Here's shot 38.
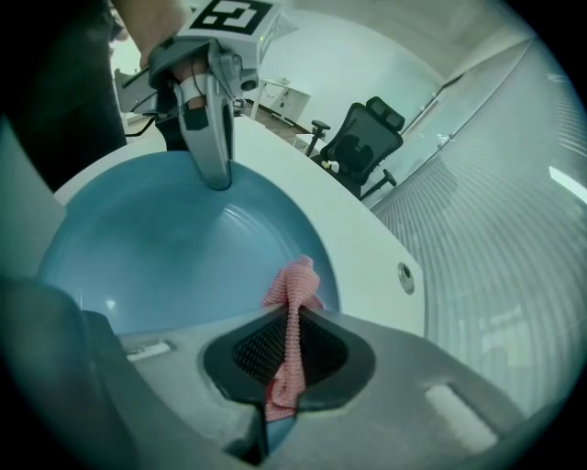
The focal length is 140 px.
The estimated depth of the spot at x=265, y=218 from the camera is 13.9 centimeters.
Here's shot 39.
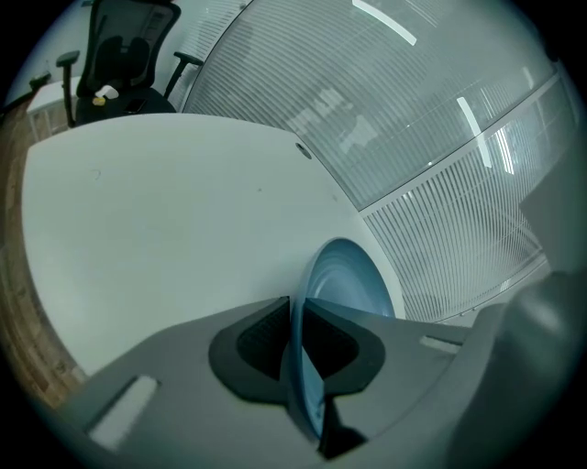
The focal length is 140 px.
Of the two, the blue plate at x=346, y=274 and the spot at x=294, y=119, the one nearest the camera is the blue plate at x=346, y=274.
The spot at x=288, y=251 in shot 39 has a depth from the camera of 15.0 centimeters.
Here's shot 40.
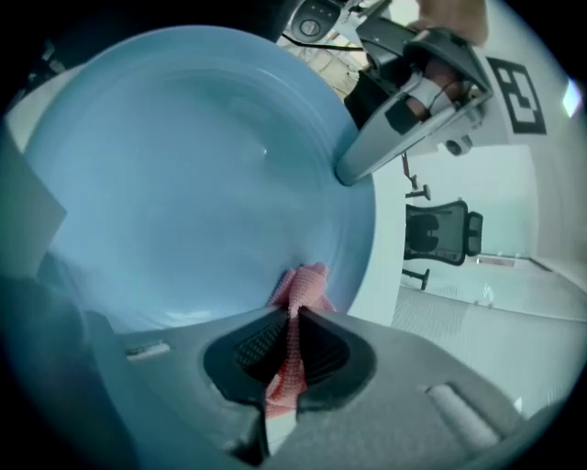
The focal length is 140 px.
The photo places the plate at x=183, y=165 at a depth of 7.5 centimeters.
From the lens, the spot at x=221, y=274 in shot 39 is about 9.1 centimeters away.
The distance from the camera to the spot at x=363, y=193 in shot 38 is 109.8 centimeters.
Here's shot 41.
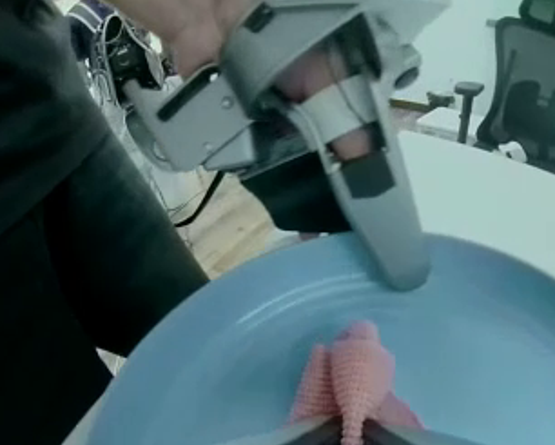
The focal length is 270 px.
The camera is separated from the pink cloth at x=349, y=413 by 8.8 centimeters.
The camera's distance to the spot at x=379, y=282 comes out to 14.1 centimeters.
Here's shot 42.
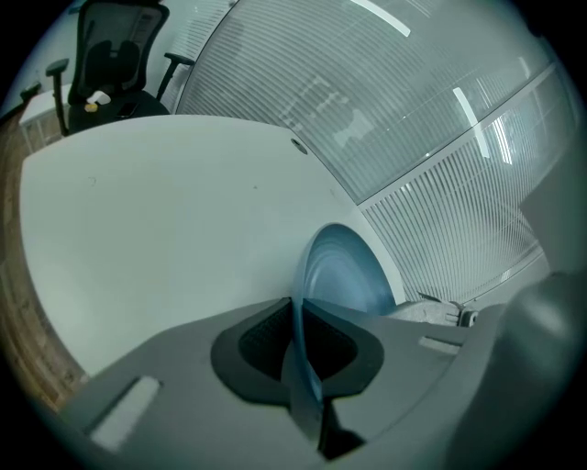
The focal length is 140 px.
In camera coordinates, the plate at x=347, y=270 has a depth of 21.3 centimeters.
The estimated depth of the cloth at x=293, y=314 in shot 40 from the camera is 9.9 centimeters.
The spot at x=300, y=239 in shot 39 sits 17.4 centimeters from the camera.
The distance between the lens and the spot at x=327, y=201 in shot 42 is 30.8 centimeters.
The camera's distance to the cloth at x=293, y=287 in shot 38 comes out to 10.9 centimeters.
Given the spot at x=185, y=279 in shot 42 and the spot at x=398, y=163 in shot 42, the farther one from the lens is the spot at x=398, y=163 in shot 42.
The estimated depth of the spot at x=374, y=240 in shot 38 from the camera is 22.9 centimeters.
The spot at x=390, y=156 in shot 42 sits 39.4 centimeters from the camera.
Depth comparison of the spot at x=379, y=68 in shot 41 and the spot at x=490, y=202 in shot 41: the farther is the spot at x=490, y=202 in shot 41.
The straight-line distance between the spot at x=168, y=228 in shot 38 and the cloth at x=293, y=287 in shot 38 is 12.9 centimeters.
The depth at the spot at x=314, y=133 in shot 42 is 43.5 centimeters.
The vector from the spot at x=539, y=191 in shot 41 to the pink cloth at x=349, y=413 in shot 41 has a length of 28.7 centimeters.
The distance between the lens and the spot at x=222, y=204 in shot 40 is 9.0 centimeters.
